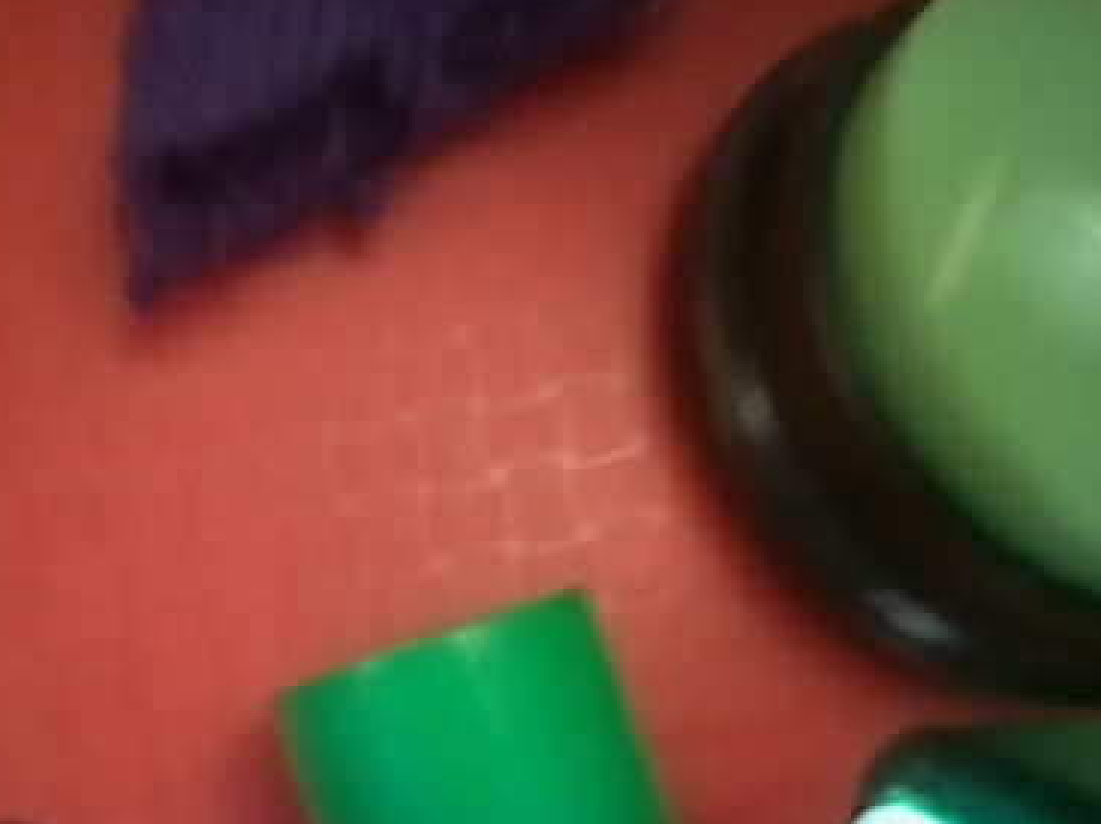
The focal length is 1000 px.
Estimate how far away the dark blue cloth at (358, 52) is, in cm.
13.0
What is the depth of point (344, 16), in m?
0.122
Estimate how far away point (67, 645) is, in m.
0.111
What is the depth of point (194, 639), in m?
0.114
